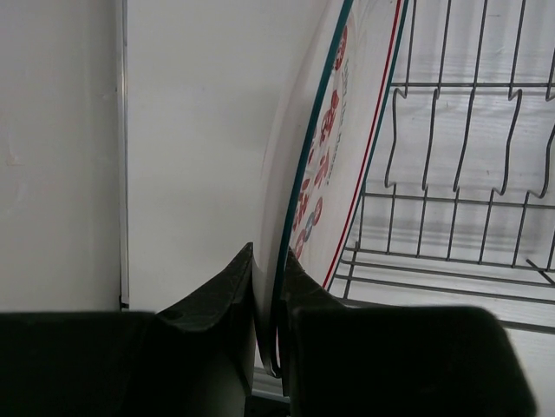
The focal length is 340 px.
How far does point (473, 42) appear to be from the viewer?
324 mm

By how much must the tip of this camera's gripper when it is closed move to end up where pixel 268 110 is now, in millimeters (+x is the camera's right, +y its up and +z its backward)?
(-7, 131, -230)

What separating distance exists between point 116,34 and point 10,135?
179mm

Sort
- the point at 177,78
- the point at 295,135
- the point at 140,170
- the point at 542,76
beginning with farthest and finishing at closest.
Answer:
the point at 140,170
the point at 177,78
the point at 542,76
the point at 295,135

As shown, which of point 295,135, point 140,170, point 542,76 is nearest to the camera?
point 295,135

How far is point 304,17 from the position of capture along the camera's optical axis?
0.354 metres

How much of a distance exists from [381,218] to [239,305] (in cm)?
31.4

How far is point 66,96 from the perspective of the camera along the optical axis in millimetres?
384

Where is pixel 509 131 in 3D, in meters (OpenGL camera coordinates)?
(0.226, 0.080, -0.330)

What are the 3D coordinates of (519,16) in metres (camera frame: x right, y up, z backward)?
(0.222, 0.182, -0.313)

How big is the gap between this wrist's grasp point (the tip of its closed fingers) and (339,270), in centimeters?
25.9

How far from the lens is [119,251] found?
0.466 m

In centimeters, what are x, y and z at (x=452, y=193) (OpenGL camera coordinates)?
(17.9, 2.1, -35.1)

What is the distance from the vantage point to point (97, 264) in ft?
1.515

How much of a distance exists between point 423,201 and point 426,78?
12.5cm

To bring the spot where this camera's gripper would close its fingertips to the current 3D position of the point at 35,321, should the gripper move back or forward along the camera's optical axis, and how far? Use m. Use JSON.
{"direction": "back", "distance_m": 0.116}

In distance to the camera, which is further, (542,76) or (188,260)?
(188,260)

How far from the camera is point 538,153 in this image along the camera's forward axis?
32.8cm

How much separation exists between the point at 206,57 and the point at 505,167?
1.110 feet

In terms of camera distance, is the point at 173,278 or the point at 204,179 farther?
the point at 173,278

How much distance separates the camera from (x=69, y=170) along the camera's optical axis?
0.400 m

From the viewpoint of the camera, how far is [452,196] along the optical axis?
351 mm

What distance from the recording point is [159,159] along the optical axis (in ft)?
1.377

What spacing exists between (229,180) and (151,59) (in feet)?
0.558

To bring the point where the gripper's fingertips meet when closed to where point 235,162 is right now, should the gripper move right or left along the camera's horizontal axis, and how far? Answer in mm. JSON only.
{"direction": "left", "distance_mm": 46}

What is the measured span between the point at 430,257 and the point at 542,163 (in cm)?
14.0

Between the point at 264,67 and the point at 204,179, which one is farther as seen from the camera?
the point at 204,179
